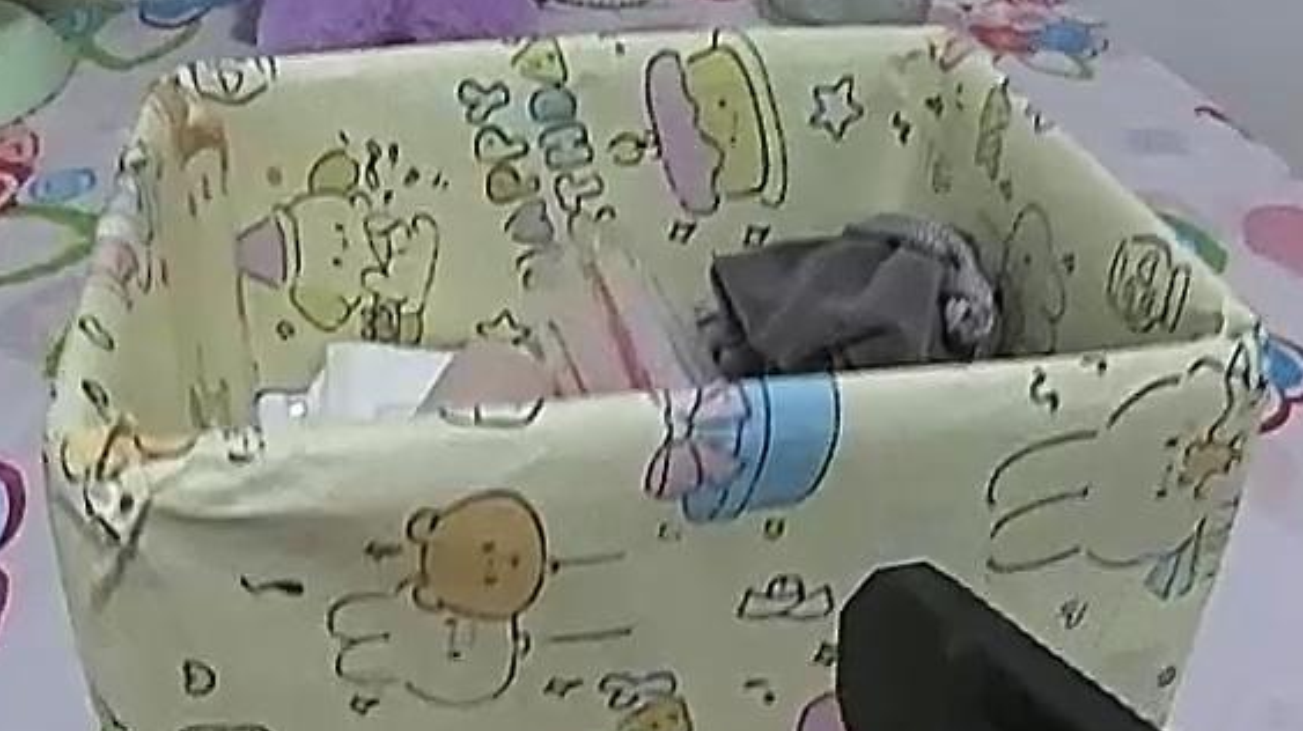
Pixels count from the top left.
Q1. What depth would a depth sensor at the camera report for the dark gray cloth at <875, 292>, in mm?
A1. 271

